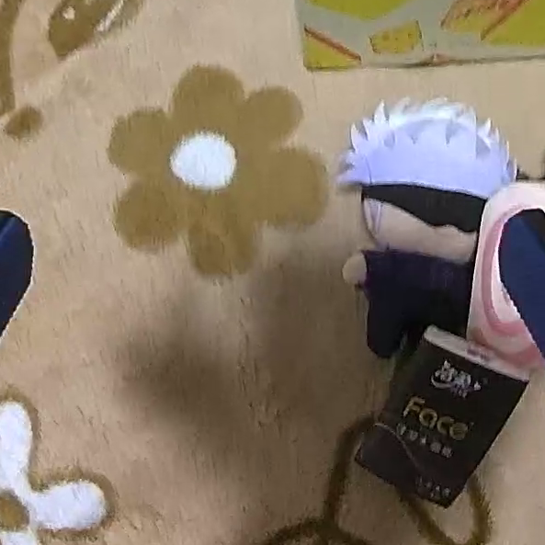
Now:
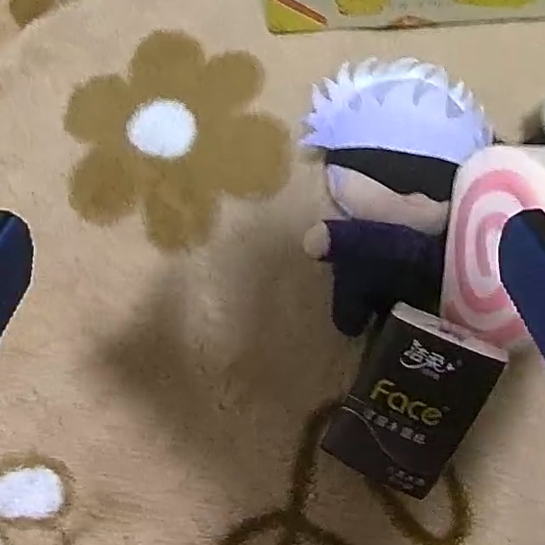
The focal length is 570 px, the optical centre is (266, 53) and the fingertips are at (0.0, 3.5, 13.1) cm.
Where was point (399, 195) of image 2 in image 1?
[431, 227]
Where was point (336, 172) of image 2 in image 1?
[372, 206]
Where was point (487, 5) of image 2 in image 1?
[513, 44]
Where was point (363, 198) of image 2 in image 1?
[397, 230]
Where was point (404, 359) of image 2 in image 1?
[435, 379]
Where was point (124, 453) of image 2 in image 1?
[165, 468]
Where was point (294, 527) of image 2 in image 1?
[327, 536]
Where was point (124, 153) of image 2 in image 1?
[167, 184]
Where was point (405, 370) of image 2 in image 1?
[435, 389]
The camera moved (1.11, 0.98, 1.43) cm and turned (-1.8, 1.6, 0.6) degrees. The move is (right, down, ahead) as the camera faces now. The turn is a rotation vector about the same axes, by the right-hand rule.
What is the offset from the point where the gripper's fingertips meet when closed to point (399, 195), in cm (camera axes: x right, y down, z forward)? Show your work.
In image 1: (431, 227)
Lens distortion: too large to triangulate
Depth by eye ≈ 20.8 cm
Right of the camera ≈ 5.1 cm
Down from the camera ≈ 5.4 cm
Offset = (right, down, depth) - fingertips = (5.1, 5.4, 20.8) - (0.0, 3.5, 13.1) = (5.1, 1.9, 7.7) cm
Between the fingers? no
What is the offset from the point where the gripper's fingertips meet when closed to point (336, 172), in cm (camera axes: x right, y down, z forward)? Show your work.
In image 1: (372, 206)
Lens distortion: too large to triangulate
Depth by eye ≈ 21.9 cm
Right of the camera ≈ 2.8 cm
Down from the camera ≈ 4.7 cm
Offset = (right, down, depth) - fingertips = (2.8, 4.7, 21.9) - (0.0, 3.5, 13.1) = (2.8, 1.2, 8.8) cm
Between the fingers? no
